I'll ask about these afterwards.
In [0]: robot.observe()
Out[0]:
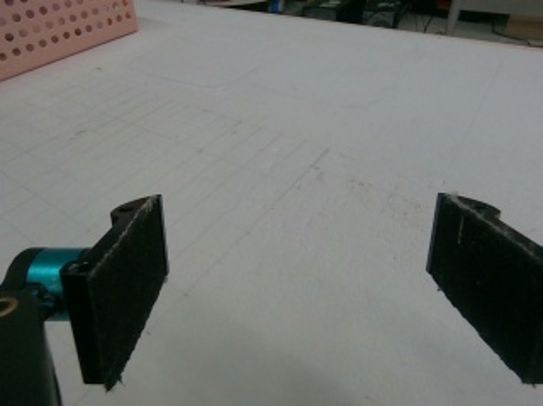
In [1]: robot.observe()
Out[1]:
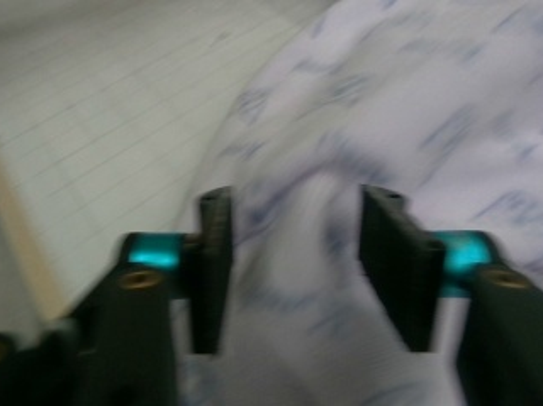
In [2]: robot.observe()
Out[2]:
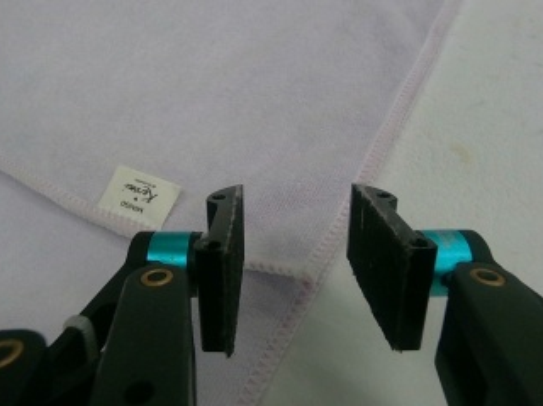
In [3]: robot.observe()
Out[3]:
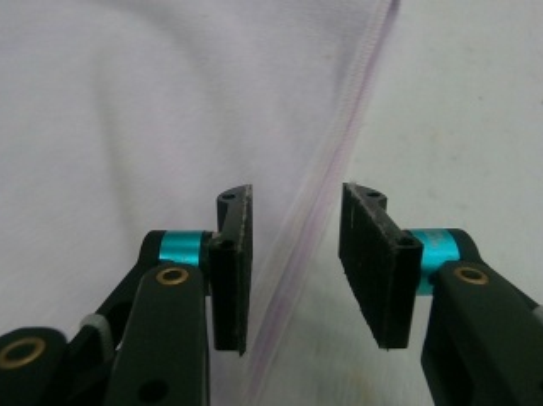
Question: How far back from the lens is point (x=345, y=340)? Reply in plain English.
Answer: It's about 11.4 centimetres away.

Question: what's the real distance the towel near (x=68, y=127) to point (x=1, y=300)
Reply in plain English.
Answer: Roughly 8.5 centimetres in a straight line.

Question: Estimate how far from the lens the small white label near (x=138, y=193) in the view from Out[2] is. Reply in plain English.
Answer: It's about 14.9 centimetres away.

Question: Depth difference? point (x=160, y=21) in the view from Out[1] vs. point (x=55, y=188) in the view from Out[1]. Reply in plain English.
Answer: Depth difference is 7.1 centimetres.

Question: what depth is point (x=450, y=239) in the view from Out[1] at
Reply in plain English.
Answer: It's roughly 8.4 centimetres from the lens.

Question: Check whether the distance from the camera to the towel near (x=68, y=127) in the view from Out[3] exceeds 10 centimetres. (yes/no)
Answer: Yes

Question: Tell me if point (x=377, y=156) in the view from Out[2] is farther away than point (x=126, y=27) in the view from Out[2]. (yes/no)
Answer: No

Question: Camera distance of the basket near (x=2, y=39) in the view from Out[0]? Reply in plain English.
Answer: Roughly 37.2 centimetres from the viewpoint.

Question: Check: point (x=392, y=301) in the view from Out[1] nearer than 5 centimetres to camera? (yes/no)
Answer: No

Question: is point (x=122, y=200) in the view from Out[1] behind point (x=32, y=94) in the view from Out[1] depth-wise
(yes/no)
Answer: No

